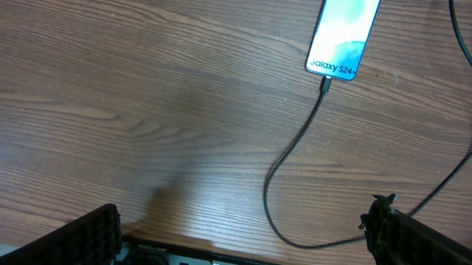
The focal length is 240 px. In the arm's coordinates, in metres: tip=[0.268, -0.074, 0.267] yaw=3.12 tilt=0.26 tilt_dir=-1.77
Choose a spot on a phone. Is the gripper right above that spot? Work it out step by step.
Phone: pixel (348, 15)
Where the gripper would land: (227, 119)
Gap right in the picture ≈ 0.168 m
Gap up in the picture ≈ 0.149 m
Picture right, in the arm's axes = (cos(yaw), sin(yaw)) = (cos(3.12), sin(3.12)) = (-1.000, 0.022)
Picture up, in the arm's axes = (-sin(yaw), cos(yaw)) = (-0.022, -1.000)
Move = gap right × picture right + gap up × picture up = 0.168 × (-1.000, 0.022) + 0.149 × (-0.022, -1.000) = (-0.171, -0.145) m
Target = tip + move = (0.268, -0.074) + (-0.171, -0.145) = (0.097, -0.219) m
Distance to move = √((-0.171)² + (-0.145)²) = 0.224 m
Lined up (within 0.02 m)? 0.224 ≥ 0.02, so no
